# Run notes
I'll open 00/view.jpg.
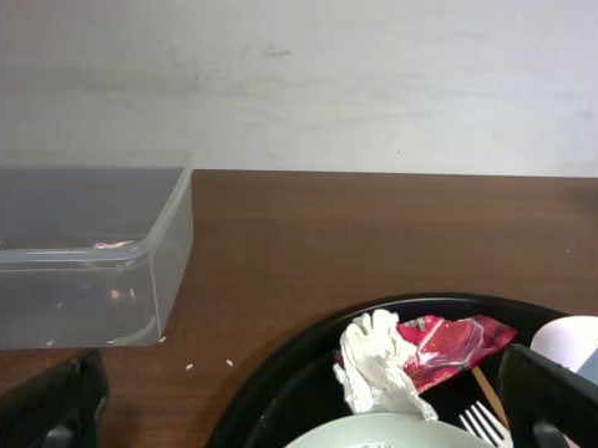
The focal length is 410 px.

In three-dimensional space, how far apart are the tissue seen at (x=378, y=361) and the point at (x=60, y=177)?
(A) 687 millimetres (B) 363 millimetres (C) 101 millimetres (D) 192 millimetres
(B) 363 millimetres
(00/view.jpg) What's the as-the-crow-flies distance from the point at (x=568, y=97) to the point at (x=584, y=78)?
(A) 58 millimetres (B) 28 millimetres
(B) 28 millimetres
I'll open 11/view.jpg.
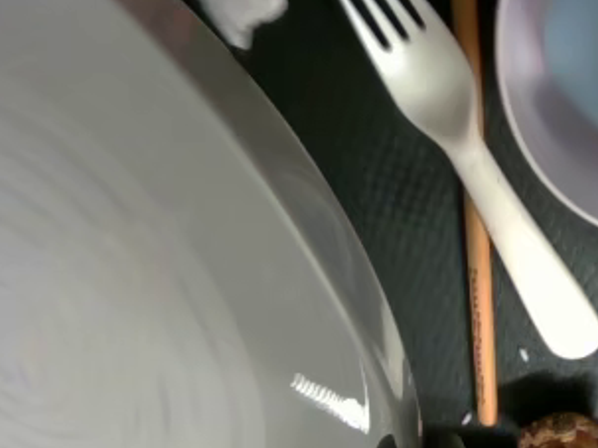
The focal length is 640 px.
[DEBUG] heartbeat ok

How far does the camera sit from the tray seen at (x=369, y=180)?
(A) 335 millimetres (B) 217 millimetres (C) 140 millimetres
(B) 217 millimetres
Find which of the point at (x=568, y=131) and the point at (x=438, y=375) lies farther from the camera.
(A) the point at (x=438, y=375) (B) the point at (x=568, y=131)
(A) the point at (x=438, y=375)
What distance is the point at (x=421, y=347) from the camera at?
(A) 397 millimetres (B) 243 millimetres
(B) 243 millimetres
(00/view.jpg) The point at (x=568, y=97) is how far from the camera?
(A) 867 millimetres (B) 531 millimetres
(B) 531 millimetres
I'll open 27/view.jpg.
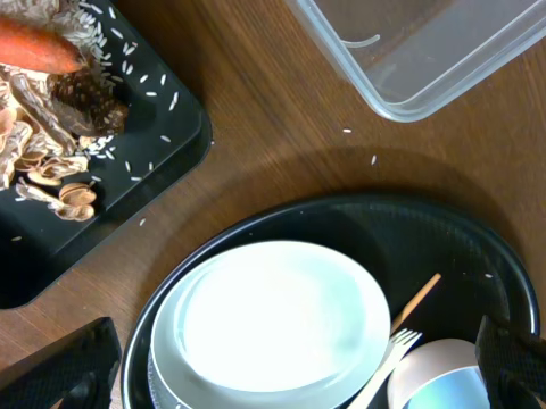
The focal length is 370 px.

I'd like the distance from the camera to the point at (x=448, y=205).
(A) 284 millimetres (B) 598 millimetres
(A) 284 millimetres
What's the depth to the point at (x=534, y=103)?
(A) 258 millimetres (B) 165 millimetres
(A) 258 millimetres
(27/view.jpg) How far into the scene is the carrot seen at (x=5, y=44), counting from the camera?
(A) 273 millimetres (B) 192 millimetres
(B) 192 millimetres
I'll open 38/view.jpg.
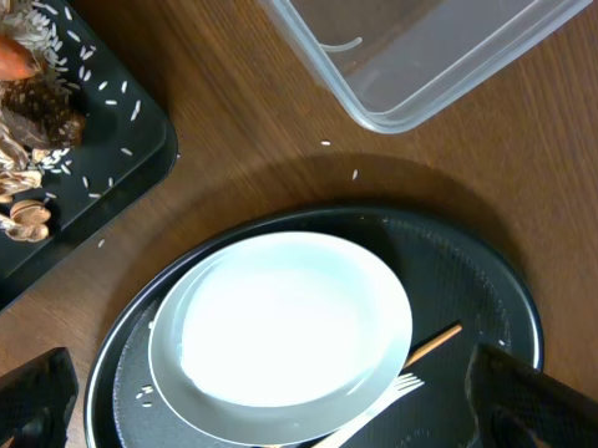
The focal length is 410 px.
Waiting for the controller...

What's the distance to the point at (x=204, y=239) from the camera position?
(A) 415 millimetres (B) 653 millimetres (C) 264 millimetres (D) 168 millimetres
(C) 264 millimetres
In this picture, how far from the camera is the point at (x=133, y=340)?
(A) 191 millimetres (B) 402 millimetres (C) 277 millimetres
(C) 277 millimetres
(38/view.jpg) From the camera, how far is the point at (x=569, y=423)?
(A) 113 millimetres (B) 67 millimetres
(B) 67 millimetres
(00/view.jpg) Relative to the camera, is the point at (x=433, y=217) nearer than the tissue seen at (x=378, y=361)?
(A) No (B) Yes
(A) No
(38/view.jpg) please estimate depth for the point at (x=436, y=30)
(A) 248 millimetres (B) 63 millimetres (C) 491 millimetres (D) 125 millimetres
(A) 248 millimetres
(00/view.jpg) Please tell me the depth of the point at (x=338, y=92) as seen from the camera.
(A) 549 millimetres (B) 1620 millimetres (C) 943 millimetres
(A) 549 millimetres
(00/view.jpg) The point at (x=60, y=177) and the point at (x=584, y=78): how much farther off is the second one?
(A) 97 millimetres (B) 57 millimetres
(A) 97 millimetres
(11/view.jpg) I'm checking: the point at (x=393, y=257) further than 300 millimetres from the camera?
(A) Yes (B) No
(B) No
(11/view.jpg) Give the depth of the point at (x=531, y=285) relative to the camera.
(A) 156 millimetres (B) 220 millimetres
(B) 220 millimetres
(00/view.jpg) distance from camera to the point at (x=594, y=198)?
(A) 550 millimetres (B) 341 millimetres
(A) 550 millimetres
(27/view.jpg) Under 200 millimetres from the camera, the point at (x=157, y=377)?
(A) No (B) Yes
(A) No
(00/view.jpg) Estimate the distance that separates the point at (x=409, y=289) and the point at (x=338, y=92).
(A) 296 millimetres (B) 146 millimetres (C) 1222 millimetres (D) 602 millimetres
(A) 296 millimetres
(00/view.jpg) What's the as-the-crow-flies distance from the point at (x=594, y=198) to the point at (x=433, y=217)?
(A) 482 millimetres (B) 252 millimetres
(B) 252 millimetres
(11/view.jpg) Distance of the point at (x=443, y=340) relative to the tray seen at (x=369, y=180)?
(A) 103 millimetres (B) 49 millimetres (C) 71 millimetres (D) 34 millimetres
(C) 71 millimetres
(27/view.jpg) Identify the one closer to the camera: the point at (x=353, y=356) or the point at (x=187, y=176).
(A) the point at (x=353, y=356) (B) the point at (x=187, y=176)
(B) the point at (x=187, y=176)
